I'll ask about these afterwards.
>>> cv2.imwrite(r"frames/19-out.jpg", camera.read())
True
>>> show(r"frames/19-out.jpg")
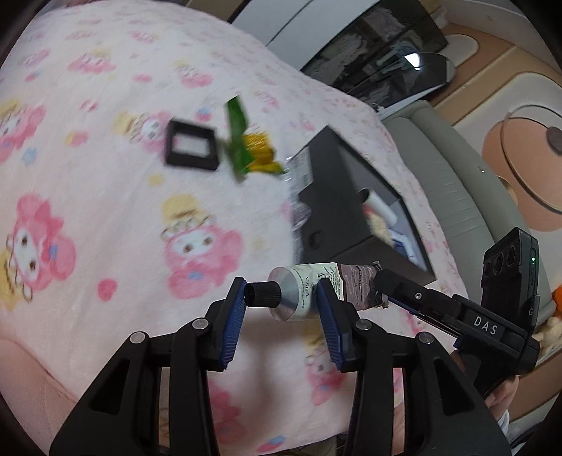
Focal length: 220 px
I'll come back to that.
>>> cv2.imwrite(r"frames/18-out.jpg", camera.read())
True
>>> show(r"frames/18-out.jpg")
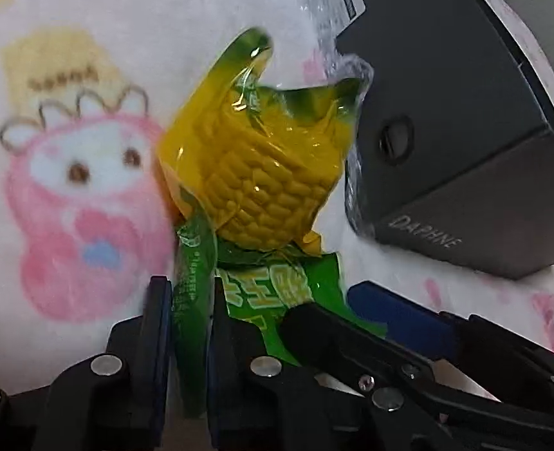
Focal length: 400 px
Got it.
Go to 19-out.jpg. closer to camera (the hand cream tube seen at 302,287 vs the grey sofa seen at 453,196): hand cream tube
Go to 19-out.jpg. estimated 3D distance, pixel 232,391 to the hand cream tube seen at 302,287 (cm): 11.6
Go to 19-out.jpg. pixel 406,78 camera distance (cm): 159.3
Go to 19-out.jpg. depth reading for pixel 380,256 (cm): 23.9
